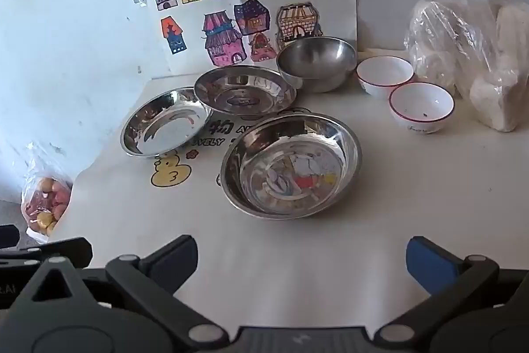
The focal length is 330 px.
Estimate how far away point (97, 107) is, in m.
0.748
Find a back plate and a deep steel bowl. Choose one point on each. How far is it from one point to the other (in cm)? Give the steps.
Back plate: pixel (245, 90), depth ≈ 53.3 cm
Deep steel bowl: pixel (317, 63), depth ≈ 51.7 cm
Offset in the image plane ≈ 12.6 cm
Depth offset = 53.3 - 51.7 = 1.6 cm
Total distance = sqrt(offset in the image plane^2 + depth offset^2) = sqrt(12.6^2 + 1.6^2) = 12.7 cm
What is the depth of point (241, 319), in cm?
28.3
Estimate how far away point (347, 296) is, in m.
0.285
